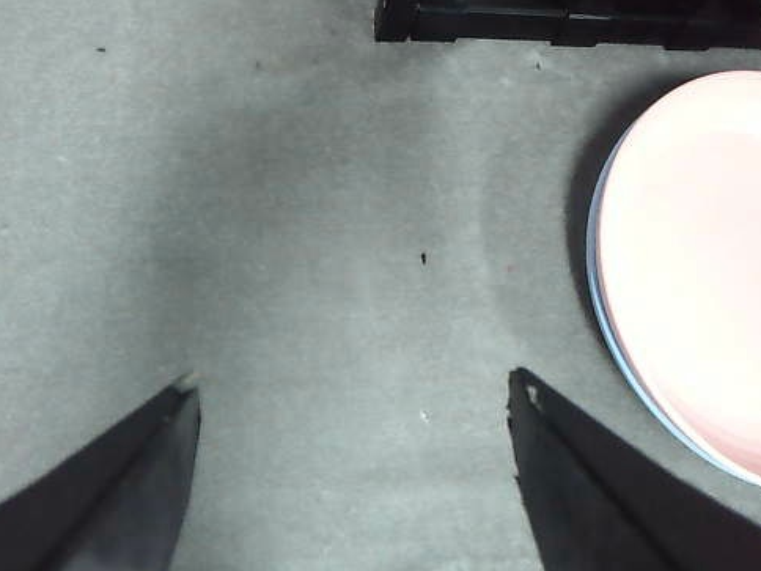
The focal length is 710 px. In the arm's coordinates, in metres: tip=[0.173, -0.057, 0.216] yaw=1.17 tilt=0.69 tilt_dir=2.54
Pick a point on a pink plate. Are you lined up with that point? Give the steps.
Pink plate: at (719, 241)
Where the gripper would land if it went straight down: (286, 431)
Offset right in the picture ≈ 0.215 m
Offset up in the picture ≈ 0.093 m
Picture right, in the arm's axes = (cos(yaw), sin(yaw)) = (cos(1.17), sin(1.17)) = (0.390, 0.921)
Picture up, in the arm's axes = (-sin(yaw), cos(yaw)) = (-0.921, 0.390)
Move = offset right × picture right + offset up × picture up = 0.215 × (0.390, 0.921) + 0.093 × (-0.921, 0.390) = (-0.002, 0.234) m
Target = tip + move = (0.173, -0.057) + (-0.002, 0.234) = (0.171, 0.177) m
Length of the move = √((-0.002)² + 0.234²) = 0.234 m
Lined up (within 0.02 m)? 0.234 ≥ 0.02, so no
